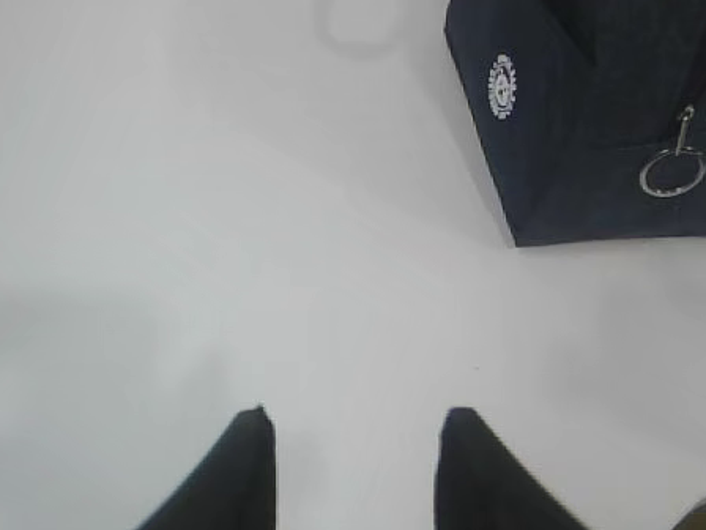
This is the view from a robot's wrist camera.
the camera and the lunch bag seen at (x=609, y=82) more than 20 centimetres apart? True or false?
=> true
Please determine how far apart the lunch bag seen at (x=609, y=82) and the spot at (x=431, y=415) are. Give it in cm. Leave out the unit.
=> 18.0
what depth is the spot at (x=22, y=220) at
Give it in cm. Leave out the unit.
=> 48.8
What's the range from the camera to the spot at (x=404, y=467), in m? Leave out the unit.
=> 0.377
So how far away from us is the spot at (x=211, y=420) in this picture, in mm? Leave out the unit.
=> 398
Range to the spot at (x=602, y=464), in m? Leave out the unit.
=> 0.372
